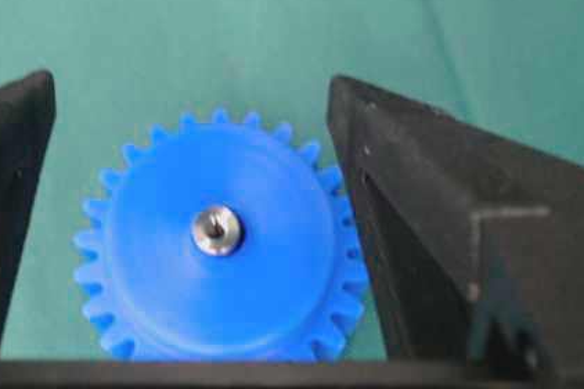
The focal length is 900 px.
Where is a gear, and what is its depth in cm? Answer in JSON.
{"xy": [172, 272], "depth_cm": 22.2}
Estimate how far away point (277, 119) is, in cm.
28.6
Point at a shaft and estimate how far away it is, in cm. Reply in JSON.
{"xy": [217, 230], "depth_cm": 22.3}
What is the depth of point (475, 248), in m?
0.10
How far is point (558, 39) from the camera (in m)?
0.29
